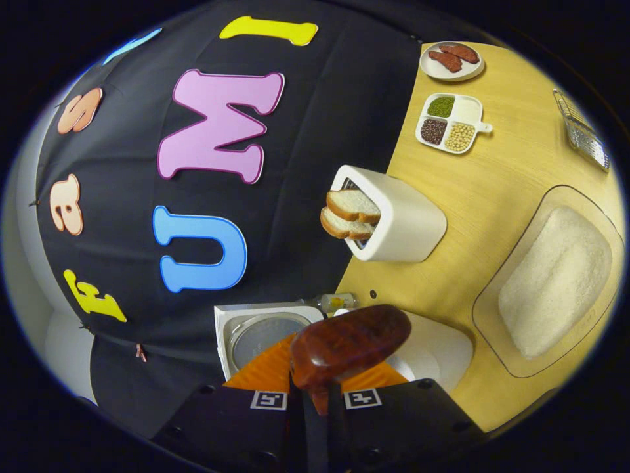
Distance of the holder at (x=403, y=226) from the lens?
30 cm

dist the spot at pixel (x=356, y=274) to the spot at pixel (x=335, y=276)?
10 cm

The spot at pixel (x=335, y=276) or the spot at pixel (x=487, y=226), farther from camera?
The spot at pixel (x=335, y=276)

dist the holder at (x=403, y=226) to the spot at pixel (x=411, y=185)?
21 cm

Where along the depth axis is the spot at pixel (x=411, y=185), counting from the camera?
45 cm

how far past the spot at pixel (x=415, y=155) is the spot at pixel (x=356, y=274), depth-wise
24 cm

